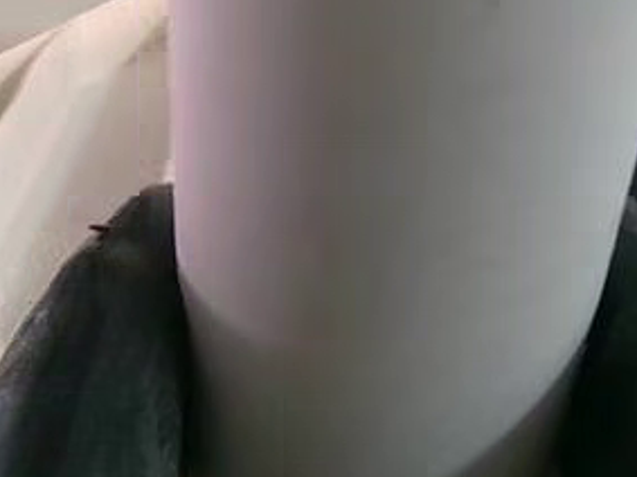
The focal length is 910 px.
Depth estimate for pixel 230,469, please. Close to 8 cm.
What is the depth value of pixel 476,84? About 6 cm from the camera.
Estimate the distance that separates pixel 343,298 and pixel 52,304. Somewhere around 2 cm.
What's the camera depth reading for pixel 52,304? Estimated at 7 cm.
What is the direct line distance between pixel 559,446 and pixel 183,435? That's roughly 3 cm.
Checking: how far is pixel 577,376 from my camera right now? Roughly 7 cm from the viewpoint.
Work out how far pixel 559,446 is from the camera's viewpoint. Roughly 8 cm.
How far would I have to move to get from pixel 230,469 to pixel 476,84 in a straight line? The distance is about 4 cm.
